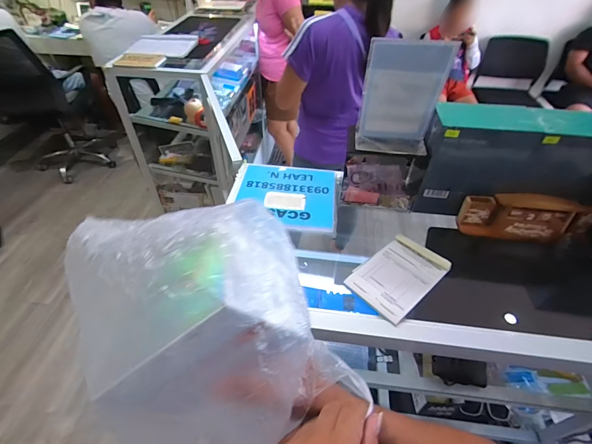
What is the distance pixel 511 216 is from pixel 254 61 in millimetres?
1555

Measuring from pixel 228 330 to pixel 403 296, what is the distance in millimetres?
358

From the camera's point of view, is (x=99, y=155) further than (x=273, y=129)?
Yes

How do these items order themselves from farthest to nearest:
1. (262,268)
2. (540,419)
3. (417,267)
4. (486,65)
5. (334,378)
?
(486,65)
(540,419)
(417,267)
(334,378)
(262,268)

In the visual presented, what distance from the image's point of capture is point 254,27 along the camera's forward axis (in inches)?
66.25

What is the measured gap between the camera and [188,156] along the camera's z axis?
149.3 centimetres

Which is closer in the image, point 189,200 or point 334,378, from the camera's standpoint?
point 334,378

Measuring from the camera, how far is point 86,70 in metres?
2.081

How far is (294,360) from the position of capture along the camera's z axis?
10.60 inches

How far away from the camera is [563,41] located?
1675mm

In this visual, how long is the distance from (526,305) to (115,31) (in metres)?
2.313

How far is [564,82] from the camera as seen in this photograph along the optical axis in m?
1.765

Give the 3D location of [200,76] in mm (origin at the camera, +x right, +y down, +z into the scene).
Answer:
(-332, -503, 1112)

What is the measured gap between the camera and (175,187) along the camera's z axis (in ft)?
5.537

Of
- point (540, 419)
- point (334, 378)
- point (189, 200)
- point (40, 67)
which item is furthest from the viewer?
point (40, 67)

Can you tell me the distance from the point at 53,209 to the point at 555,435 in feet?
8.810

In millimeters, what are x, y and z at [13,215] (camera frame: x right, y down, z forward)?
(-1849, -43, 2106)

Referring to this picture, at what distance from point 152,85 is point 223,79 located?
2.823 feet

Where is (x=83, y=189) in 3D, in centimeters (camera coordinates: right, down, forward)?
(-149.4, -22.8, 225.9)

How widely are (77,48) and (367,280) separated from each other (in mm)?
2673

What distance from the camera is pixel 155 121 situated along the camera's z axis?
135.9 cm

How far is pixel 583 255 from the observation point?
580 millimetres

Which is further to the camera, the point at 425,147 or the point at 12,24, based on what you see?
the point at 12,24
